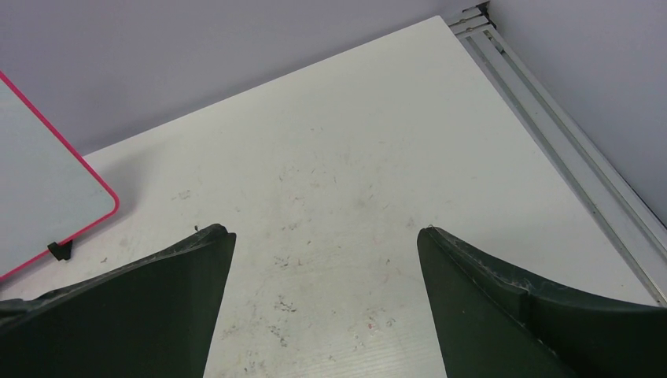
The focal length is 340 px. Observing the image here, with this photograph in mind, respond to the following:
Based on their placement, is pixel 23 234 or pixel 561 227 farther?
pixel 23 234

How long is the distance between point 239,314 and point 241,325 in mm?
14

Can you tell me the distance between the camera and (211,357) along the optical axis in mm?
400

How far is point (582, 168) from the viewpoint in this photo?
0.401 meters

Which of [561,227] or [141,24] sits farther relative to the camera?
[141,24]

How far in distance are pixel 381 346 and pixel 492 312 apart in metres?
0.302

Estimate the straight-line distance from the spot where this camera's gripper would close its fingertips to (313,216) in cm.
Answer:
31.5

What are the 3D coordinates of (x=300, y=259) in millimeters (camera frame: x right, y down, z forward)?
(-38, 90, 434)

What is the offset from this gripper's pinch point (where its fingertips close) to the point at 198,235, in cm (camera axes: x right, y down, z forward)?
(-4.5, -0.1, -2.5)

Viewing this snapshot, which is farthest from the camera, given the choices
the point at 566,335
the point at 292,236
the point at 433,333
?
the point at 292,236

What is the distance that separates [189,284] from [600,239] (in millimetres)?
400

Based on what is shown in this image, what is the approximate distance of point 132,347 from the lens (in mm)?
73

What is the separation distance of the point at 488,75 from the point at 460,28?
5.20 inches

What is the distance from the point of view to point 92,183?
1.740 ft

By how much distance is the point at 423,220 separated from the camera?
41.3cm

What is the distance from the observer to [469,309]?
0.313ft

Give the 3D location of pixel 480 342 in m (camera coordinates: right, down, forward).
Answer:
(0.039, 0.040, 0.089)

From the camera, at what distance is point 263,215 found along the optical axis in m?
0.489

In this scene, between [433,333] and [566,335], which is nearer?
[566,335]

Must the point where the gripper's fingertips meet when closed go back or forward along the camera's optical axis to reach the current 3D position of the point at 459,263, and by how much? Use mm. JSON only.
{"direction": "back", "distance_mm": 48}

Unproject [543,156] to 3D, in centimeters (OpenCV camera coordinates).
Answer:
(25.7, -3.9, 41.0)

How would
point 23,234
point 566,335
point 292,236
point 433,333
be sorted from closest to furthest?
point 566,335 < point 433,333 < point 292,236 < point 23,234

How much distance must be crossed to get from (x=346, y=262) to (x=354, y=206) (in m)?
0.077

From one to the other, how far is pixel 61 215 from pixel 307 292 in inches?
16.88

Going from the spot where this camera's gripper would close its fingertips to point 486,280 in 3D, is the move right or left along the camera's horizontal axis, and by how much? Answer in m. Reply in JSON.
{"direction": "right", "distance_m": 0.042}

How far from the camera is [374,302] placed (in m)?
0.378

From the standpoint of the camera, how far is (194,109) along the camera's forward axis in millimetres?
696
